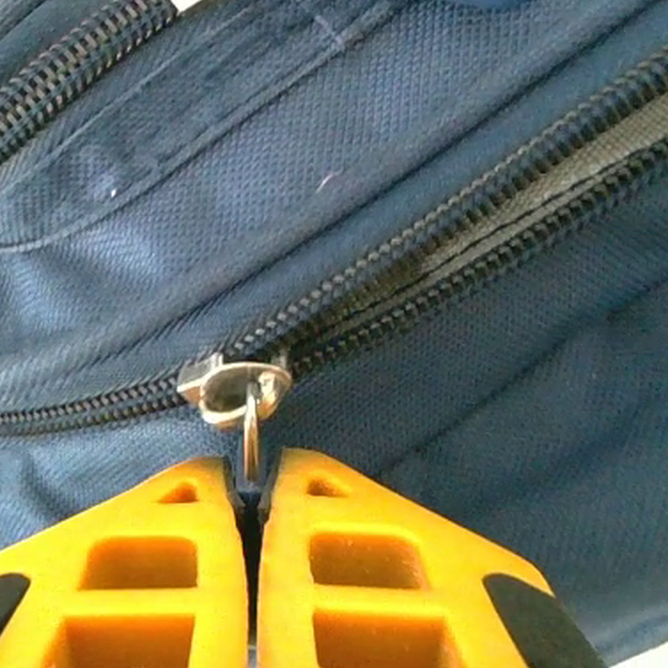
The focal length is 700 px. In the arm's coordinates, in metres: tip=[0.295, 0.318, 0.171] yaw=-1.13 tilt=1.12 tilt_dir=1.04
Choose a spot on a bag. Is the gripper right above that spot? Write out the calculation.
Bag: at (488, 372)
Where the gripper would land: (392, 495)
Error right in the picture ≈ 0.017 m
Error up in the picture ≈ 0.017 m
Picture right, in the arm's axes = (cos(yaw), sin(yaw)) = (cos(-1.13), sin(-1.13)) = (0.427, -0.904)
Picture up, in the arm's axes = (-sin(yaw), cos(yaw)) = (0.904, 0.427)
Move = error right * picture right + error up * picture up = 0.017 * (0.427, -0.904) + 0.017 * (0.904, 0.427) = (0.023, -0.008) m
Goal = tip + move = (0.295, 0.318) + (0.023, -0.008) = (0.318, 0.310) m
Distance to move = sqrt(0.023^2 + (-0.008)^2) = 0.024 m
Lined up (within 0.02 m)? 0.024 >= 0.02, so no
